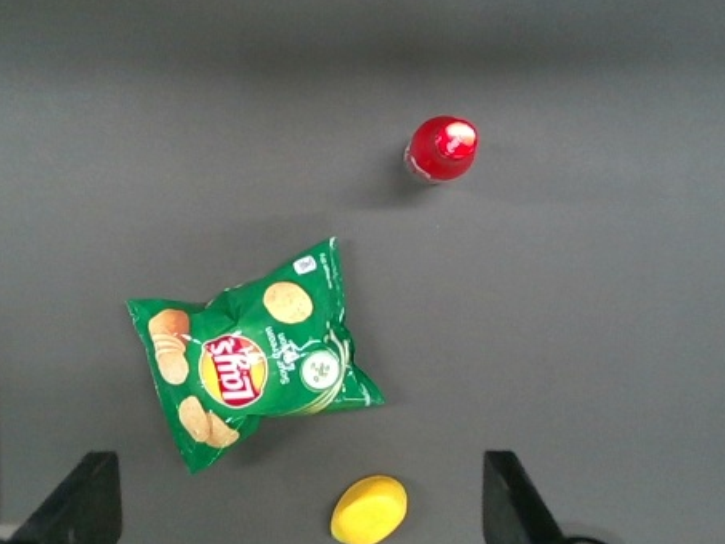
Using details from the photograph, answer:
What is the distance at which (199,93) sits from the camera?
0.576 meters

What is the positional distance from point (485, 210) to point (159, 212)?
30.7 centimetres

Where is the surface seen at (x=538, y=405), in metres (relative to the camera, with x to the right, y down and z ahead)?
(0.170, 0.129, 0.631)

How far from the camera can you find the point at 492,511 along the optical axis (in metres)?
0.137

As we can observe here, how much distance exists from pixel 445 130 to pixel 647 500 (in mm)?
436

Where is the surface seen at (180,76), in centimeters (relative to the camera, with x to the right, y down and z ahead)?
(-16.8, -18.1, 57.3)

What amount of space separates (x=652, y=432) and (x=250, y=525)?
40.2cm

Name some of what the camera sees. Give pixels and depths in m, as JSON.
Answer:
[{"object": "green chip bag", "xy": [248, 354], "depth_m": 0.527}]

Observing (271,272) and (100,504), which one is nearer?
(100,504)

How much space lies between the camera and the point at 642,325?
2.057ft

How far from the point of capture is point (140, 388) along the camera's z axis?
607 mm

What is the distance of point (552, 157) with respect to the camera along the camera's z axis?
1.977ft

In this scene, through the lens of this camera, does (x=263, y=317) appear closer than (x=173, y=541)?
Yes

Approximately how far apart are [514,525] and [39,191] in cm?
57.6

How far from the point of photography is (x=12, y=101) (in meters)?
0.567

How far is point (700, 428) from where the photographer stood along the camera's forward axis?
2.118 feet

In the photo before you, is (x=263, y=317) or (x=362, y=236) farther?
(x=362, y=236)

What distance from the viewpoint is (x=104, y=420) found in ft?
1.992
